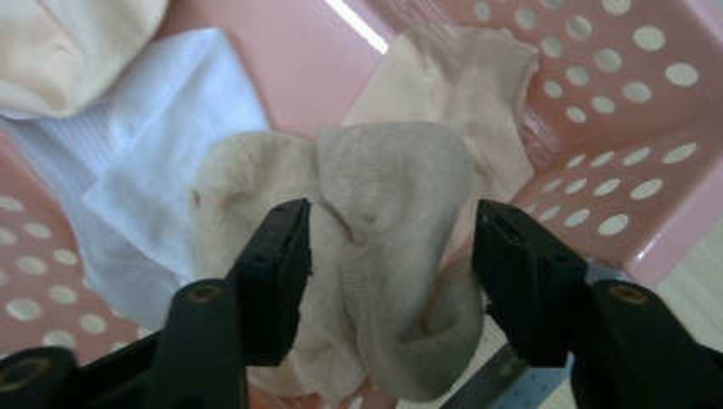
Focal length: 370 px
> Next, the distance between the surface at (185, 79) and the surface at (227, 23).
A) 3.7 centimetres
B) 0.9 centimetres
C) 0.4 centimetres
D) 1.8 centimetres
A) 3.7 centimetres
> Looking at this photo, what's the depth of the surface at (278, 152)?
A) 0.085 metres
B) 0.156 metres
B) 0.156 metres
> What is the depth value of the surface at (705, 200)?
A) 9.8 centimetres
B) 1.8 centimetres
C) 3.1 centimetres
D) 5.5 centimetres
A) 9.8 centimetres
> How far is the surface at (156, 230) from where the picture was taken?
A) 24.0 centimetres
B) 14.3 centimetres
B) 14.3 centimetres
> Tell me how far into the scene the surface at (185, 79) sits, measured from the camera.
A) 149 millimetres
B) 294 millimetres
A) 149 millimetres
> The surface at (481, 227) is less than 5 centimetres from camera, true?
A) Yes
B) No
B) No
